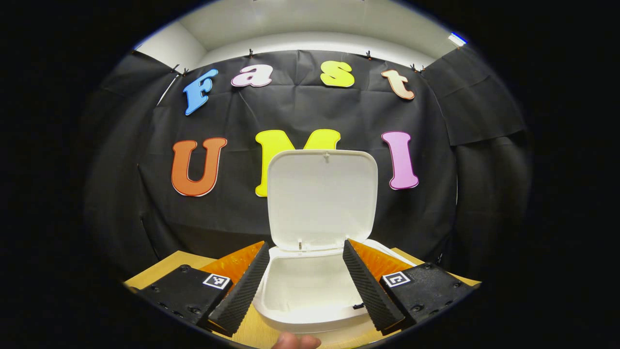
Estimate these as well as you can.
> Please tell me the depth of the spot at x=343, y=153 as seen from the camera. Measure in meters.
Approximately 0.236 m
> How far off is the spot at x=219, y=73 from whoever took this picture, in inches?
Approximately 21.9 in
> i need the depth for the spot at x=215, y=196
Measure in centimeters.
Approximately 52.6 cm
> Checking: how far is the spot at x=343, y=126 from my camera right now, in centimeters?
Approximately 60.3 cm
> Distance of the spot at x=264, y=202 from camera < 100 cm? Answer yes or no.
Yes
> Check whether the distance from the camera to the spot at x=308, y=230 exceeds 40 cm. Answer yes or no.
No
